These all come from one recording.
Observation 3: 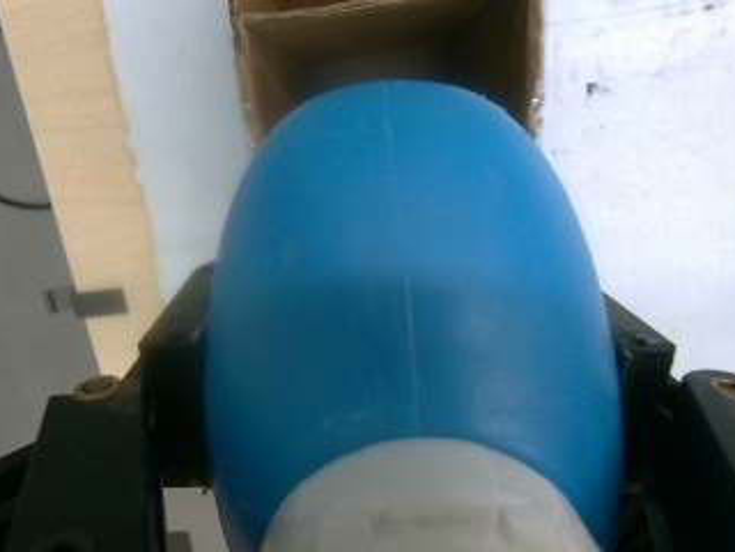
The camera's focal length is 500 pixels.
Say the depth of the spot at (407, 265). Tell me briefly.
2.7 inches.
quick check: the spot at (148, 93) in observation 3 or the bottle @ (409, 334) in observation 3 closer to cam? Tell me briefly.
The closer one is the bottle @ (409, 334) in observation 3.
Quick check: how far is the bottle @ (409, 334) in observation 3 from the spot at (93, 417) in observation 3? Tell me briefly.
roughly 1.7 inches
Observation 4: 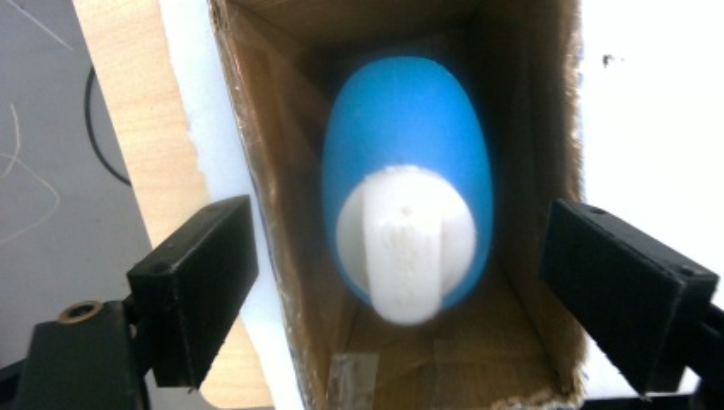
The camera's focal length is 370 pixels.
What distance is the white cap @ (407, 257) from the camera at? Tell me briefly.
Looks like 2.6 inches.
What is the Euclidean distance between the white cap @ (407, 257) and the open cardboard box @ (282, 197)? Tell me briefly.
The distance is about 2.9 inches.
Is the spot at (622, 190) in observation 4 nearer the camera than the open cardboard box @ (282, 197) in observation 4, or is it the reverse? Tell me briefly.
Looks like the open cardboard box @ (282, 197) in observation 4.
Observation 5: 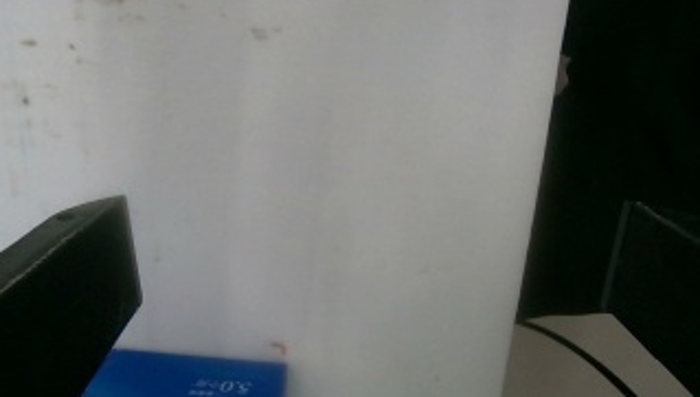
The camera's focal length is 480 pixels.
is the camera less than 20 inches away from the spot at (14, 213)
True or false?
True.
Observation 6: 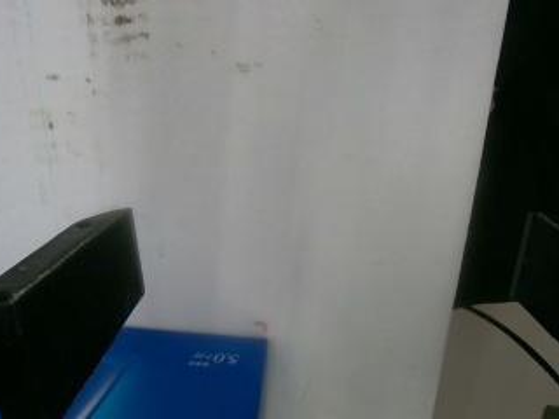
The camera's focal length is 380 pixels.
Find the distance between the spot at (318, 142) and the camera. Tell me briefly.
10.0 inches.
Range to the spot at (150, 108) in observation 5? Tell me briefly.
Around 10.2 inches.
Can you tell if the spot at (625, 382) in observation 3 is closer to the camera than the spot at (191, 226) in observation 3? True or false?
True.
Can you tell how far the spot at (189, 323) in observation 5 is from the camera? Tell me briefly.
Estimated at 11.4 inches.
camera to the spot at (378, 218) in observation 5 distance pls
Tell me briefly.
That's 11.0 inches.
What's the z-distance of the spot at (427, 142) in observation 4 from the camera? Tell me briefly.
It's 3.0 inches away.
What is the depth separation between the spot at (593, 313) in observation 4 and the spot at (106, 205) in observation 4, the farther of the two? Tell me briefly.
I'd say 39.4 inches.
